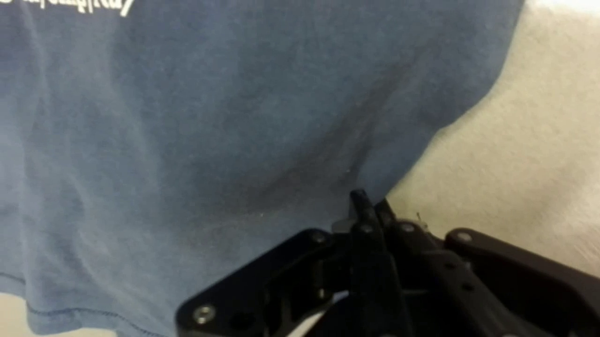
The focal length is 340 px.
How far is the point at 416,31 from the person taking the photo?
0.434 feet

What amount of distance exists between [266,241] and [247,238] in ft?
0.03

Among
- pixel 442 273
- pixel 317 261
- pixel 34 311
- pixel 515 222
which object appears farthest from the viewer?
pixel 34 311

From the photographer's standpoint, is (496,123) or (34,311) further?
(34,311)

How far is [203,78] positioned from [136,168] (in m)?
0.06

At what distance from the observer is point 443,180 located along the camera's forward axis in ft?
0.55

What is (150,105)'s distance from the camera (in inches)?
5.83

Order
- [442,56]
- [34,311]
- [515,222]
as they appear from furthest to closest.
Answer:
1. [34,311]
2. [515,222]
3. [442,56]

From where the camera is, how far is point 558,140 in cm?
15.1

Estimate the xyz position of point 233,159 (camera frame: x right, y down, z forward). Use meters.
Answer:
(-0.030, -0.005, 0.151)

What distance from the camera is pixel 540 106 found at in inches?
5.79

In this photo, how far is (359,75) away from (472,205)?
8.9 cm

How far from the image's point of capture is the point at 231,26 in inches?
5.19

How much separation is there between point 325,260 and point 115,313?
0.548 feet

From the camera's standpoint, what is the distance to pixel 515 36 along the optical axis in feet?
0.45

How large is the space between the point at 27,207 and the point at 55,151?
0.04m

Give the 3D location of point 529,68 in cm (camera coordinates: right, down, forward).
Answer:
(9.4, -4.2, 14.2)

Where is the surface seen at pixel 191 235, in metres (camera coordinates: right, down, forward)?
(-0.055, 0.033, 0.172)

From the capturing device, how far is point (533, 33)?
137 millimetres

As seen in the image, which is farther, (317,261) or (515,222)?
(515,222)

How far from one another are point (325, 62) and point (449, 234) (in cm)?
8.0

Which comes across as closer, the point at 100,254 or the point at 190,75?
the point at 190,75

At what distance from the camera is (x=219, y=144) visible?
149 mm
